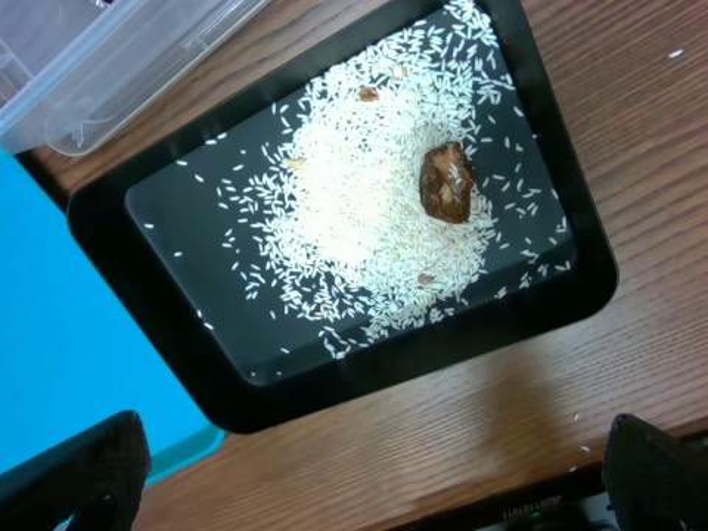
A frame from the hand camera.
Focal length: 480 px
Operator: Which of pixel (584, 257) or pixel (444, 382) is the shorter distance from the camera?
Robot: Closer: pixel (584, 257)
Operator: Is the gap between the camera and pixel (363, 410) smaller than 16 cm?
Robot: Nope
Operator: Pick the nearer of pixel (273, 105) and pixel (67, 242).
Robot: pixel (273, 105)
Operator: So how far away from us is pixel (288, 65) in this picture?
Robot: 26.4 cm or so.
